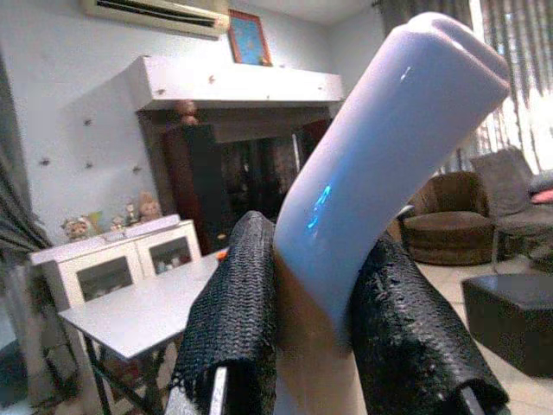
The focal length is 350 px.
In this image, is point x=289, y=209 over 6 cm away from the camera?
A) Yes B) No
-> A
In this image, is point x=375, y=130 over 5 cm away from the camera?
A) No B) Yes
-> B
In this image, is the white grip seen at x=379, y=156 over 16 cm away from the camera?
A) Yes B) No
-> B
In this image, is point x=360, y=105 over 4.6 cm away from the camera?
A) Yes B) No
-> A
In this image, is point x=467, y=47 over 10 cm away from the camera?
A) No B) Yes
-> A
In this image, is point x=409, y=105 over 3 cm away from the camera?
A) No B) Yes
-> B
